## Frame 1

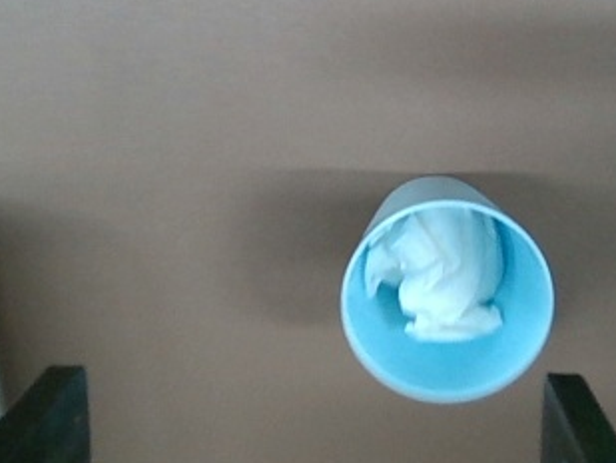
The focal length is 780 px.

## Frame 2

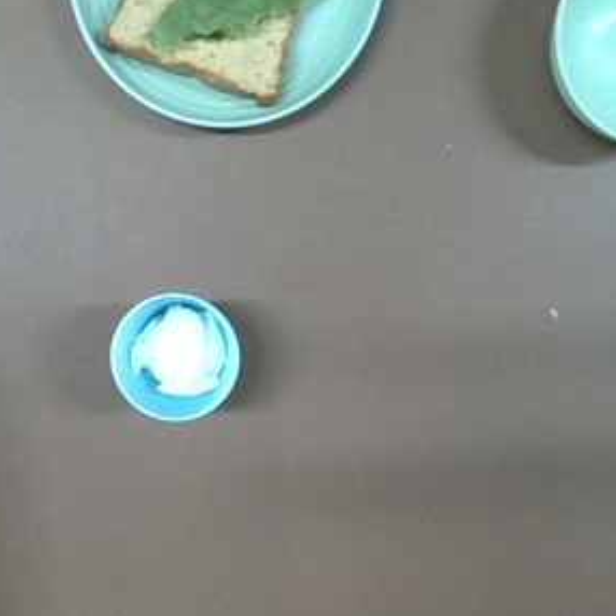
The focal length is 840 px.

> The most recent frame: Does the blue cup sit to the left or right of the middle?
left
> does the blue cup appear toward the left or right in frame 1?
right
